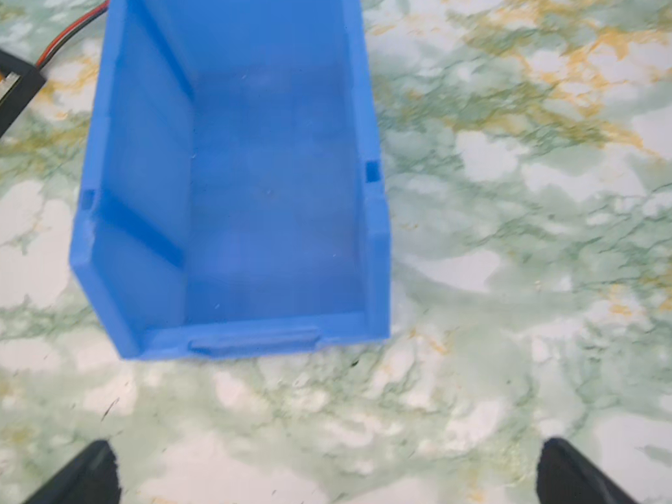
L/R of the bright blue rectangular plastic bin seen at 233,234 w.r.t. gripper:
Left.
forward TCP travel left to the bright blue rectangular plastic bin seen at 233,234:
8.6 in.
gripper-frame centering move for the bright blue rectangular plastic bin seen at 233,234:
2.0 in to the left, 2.5 in down.
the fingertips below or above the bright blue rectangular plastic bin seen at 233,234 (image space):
Below.
